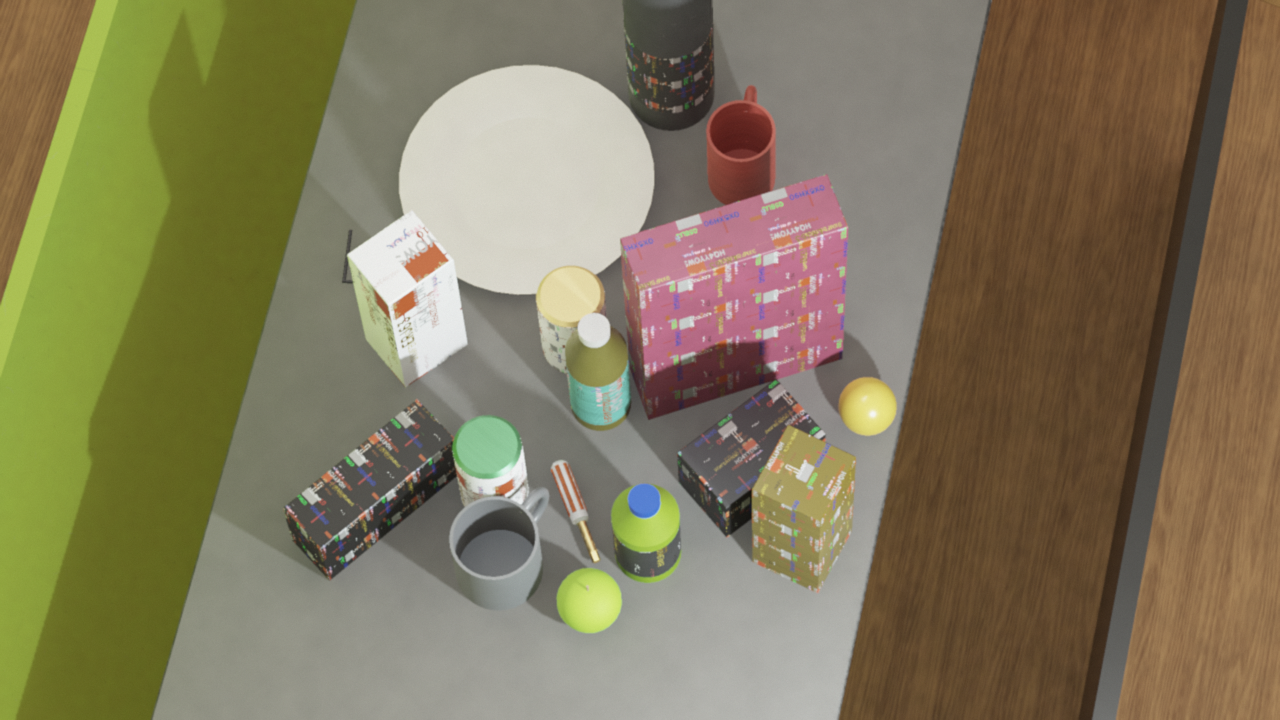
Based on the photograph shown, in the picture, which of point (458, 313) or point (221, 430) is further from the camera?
point (221, 430)

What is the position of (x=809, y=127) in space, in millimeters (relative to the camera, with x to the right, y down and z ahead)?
(172, -236, 4066)

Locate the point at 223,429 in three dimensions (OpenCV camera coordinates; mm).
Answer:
(-478, 80, 4596)

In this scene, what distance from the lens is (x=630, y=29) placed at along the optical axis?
3.91 meters

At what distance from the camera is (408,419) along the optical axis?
12.646 feet

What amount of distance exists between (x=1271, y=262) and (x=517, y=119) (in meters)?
1.18

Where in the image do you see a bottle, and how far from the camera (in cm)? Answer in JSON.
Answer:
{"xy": [646, 533], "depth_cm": 377.6}

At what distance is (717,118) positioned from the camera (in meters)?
3.97

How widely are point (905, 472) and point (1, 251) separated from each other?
3.732 ft

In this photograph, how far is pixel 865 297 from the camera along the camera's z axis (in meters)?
3.99

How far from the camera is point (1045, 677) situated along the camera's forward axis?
15.218ft

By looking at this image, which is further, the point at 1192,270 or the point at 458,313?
the point at 458,313

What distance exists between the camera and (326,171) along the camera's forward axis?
4061mm

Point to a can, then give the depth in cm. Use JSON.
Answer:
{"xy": [489, 460], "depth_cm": 379.6}

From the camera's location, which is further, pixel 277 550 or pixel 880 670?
pixel 880 670

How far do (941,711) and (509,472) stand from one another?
1.00 m

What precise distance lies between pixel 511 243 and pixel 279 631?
0.46 m

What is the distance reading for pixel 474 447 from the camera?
3802 mm

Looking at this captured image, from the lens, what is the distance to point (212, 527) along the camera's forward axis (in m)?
3.91
